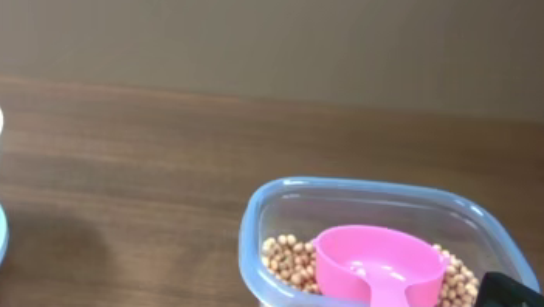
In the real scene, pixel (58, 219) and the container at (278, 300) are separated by 21.9 centimetres, point to point.
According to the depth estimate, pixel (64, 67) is 61.1 centimetres from the camera.
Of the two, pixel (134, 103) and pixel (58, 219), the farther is pixel (134, 103).
